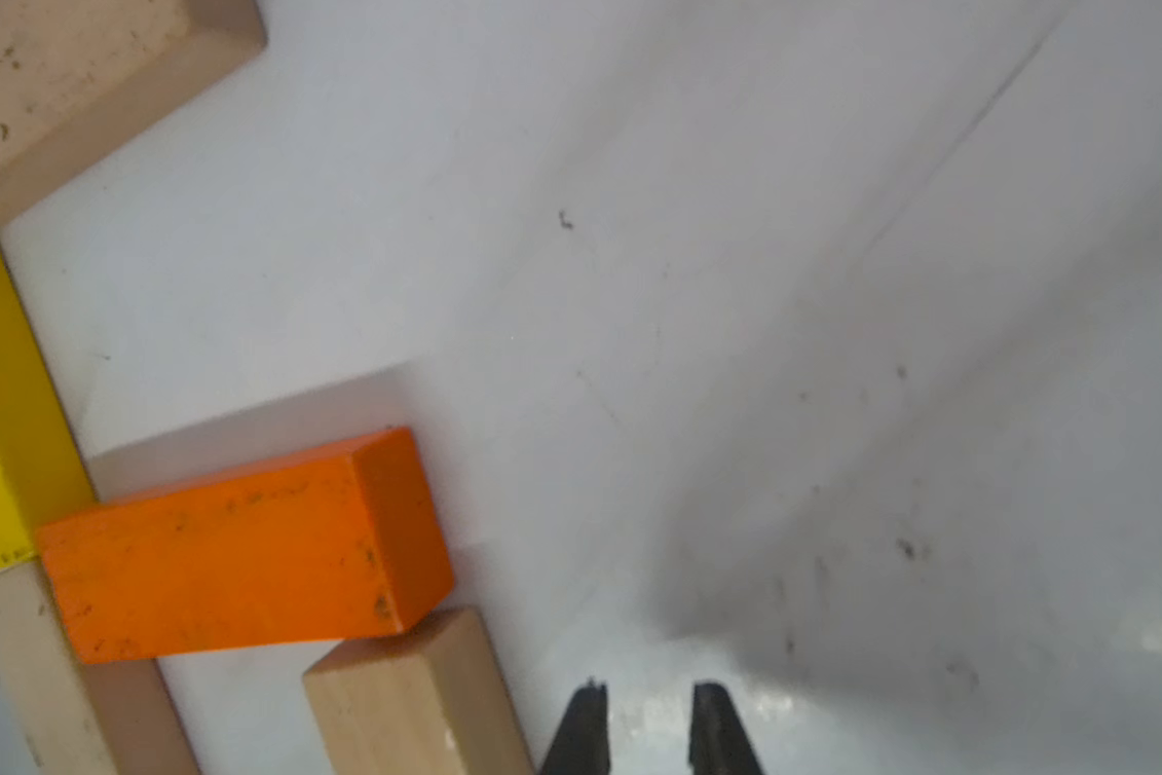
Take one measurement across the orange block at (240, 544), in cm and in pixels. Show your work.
Actual span ≈ 2.9 cm
Opposite edges: (222, 473), (267, 644)
Apparent span = sqrt((267 - 222)^2 + (644 - 473)^2) = 177 px
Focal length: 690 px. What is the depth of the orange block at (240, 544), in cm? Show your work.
Distance = focal length * actual span / apparent span = 690 * 2.9 / 177 = 11.3 cm
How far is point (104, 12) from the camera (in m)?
0.108
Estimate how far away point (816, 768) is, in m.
0.104
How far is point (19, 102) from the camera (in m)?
0.119
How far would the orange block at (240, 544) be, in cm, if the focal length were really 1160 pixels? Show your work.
Distance = focal length * actual span / apparent span = 1160 * 2.9 / 177 = 19.0 cm
